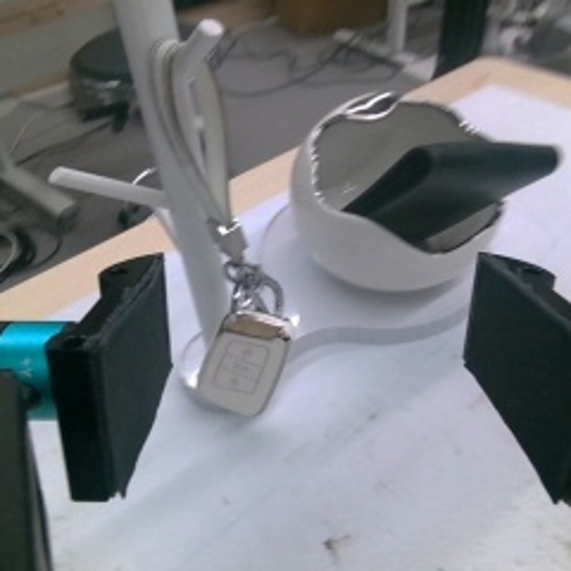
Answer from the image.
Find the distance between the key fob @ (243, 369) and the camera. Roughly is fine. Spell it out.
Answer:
eleven inches
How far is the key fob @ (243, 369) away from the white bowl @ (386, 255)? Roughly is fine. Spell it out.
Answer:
four inches
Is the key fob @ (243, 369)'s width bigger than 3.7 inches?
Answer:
no
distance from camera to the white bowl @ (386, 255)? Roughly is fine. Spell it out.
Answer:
eleven inches
